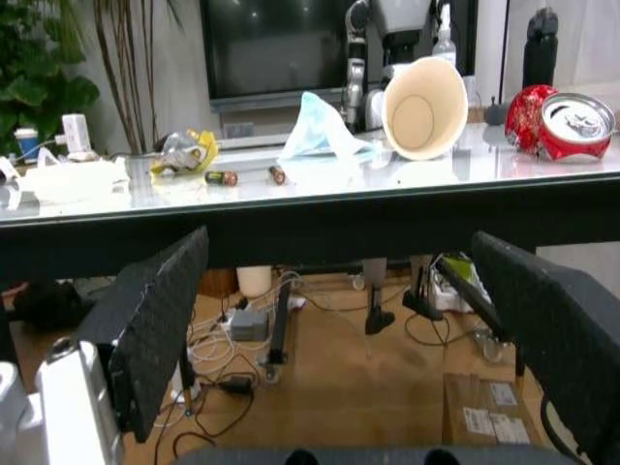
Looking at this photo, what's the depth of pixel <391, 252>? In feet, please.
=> 0.9 ft.
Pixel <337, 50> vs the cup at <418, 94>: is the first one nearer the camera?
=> No.
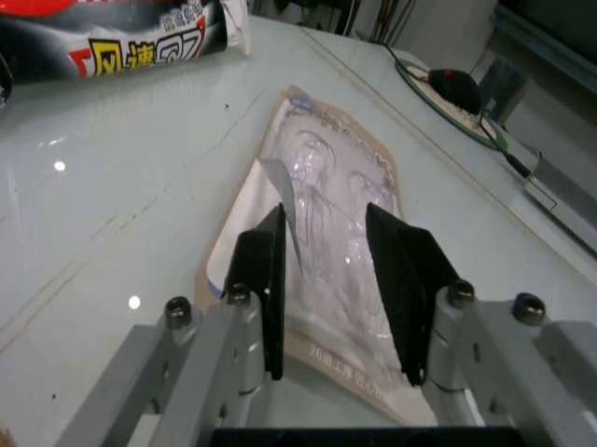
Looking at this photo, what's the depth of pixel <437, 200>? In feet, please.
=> 0.8 ft.
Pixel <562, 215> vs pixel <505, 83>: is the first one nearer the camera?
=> Yes.
